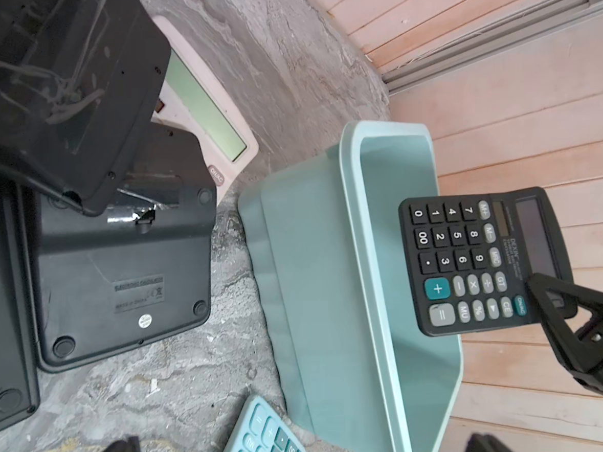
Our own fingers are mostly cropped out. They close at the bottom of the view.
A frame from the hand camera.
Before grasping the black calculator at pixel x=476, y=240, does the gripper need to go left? No.
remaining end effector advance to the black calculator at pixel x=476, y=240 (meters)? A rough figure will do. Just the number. 0.22
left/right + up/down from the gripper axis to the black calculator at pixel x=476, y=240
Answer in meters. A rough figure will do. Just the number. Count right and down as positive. 0.16, 0.04
